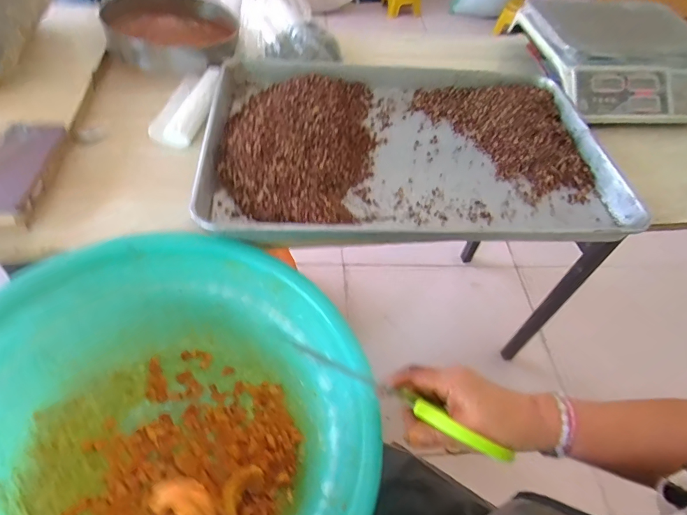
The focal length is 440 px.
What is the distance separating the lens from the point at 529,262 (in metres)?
1.527

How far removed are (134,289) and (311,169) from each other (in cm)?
27.7

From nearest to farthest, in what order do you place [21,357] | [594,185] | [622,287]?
[21,357] → [594,185] → [622,287]

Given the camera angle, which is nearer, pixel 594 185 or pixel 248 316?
pixel 248 316

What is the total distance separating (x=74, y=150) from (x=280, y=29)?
428 millimetres

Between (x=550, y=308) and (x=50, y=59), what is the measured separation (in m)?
1.179

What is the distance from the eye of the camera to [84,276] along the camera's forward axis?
496mm

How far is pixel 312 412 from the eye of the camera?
22.21 inches

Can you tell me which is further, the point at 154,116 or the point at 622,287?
the point at 622,287

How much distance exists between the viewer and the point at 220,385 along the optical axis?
60.8 centimetres

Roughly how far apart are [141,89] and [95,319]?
1.271 feet

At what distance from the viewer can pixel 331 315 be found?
531 millimetres

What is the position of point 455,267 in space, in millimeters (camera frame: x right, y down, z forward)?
(374, 33, 1457)

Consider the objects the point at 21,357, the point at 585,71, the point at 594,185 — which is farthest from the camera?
the point at 585,71

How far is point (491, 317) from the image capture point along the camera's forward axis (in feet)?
4.540

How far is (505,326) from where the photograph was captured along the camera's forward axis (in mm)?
1381

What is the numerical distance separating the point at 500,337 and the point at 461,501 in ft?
2.979

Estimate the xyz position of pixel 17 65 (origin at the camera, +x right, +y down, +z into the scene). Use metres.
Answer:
(-0.489, -0.287, 0.657)

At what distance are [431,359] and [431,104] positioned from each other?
820 millimetres

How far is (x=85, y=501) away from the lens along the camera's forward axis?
0.501 m

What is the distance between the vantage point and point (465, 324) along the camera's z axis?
136.4 centimetres

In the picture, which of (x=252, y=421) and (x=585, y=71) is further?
(x=585, y=71)

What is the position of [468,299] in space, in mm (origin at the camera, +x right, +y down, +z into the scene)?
(400, 136, 1405)
